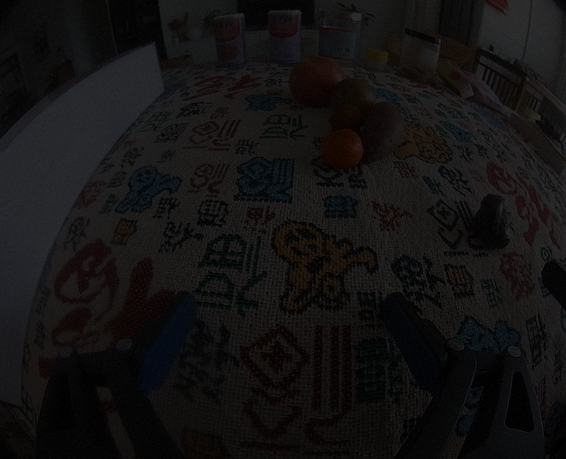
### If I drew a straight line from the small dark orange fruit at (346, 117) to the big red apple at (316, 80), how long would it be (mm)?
71 mm.

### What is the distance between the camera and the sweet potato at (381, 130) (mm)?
166 mm.

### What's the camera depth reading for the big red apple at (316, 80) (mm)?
215 mm.

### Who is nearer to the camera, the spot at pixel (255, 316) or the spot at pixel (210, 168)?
The spot at pixel (255, 316).

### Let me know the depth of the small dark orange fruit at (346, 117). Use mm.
185 mm.

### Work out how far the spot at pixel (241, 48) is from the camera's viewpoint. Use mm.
375 mm.

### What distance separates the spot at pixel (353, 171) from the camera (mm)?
173 mm.

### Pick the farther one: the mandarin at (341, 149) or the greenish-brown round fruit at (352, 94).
The greenish-brown round fruit.

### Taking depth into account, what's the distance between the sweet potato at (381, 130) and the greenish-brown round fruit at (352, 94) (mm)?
61 mm.

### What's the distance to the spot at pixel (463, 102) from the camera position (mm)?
323 mm.

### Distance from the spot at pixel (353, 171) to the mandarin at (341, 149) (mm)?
23 mm.

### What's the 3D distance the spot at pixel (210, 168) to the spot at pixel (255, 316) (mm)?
123 mm.

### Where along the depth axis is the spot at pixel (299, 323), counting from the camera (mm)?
108 mm.

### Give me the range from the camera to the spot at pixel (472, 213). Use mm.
146 mm.

